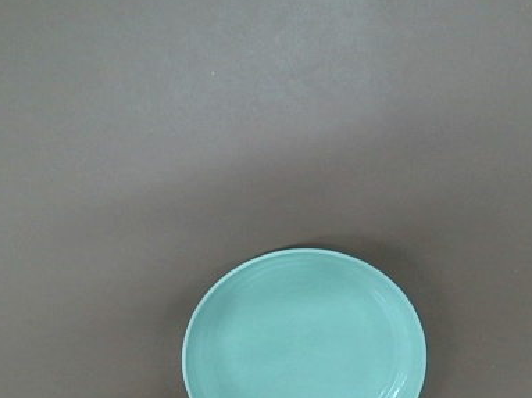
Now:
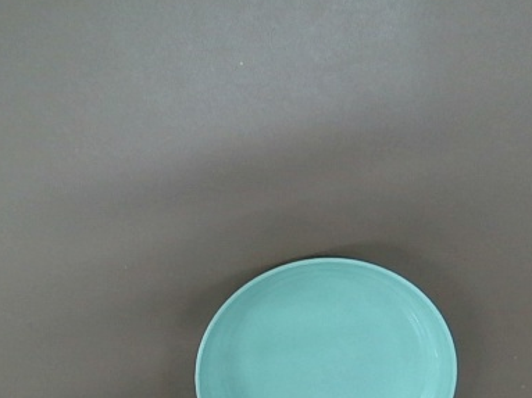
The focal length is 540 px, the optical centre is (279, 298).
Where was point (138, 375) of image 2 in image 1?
[130, 365]
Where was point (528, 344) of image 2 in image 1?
[495, 325]
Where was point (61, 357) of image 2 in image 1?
[59, 350]
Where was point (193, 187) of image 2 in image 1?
[174, 188]
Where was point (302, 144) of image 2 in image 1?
[272, 145]
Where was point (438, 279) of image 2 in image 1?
[406, 266]
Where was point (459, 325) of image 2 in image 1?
[428, 309]
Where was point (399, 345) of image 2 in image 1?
[372, 330]
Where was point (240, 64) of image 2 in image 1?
[212, 74]
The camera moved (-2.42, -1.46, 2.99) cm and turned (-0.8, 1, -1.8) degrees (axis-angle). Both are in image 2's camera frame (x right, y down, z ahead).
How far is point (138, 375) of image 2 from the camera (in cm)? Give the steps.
Same point in image 1: (130, 365)
Lens distortion: small
Without the rotation = (130, 365) rotated by (0.8, -1, 1.8) degrees = (118, 353)
Shift in y = 353 - 375 = -22 px
Pixels from centre = 353 - 298 = 55 px
Depth = (focal length · move down - pixels from centre · move ahead) / shift = (540 · (-1.46) - 55 · 2.99) / (-22) = (-788.4 - 164.45) / (-22) = -952.85 / (-22) = 43.3 cm
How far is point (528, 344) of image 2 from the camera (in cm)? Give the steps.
Same point in image 1: (495, 325)
Lens distortion: small
Without the rotation = (495, 325) rotated by (0.8, -1, 1.8) degrees = (483, 324)
Shift in x = 483 - 528 = -45 px
Pixels from centre = 483 - 279 = 204 px
Depth = (focal length · move right - pixels from centre · move ahead) / shift = (540 · (-2.42) - 204 · 2.99) / (-45) = (-1306.8 - 609.96) / (-45) = -1916.76 / (-45) = 42.6 cm
